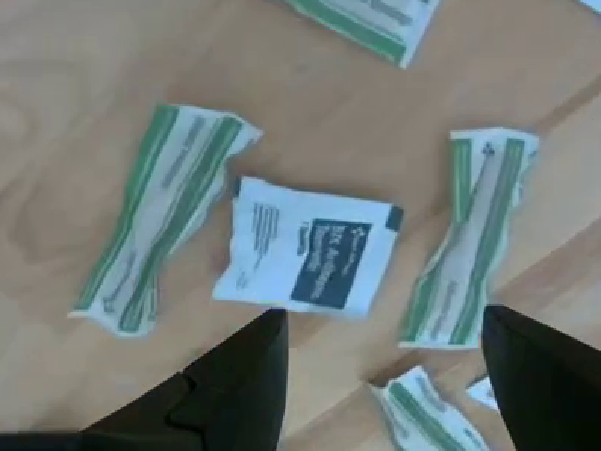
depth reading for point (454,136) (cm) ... 15.3
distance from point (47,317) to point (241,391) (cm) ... 12.8
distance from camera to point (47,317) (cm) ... 17.3
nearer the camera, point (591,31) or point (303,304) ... point (591,31)
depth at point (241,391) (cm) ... 7.2
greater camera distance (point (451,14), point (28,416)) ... point (28,416)
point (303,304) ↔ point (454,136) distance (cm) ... 7.7
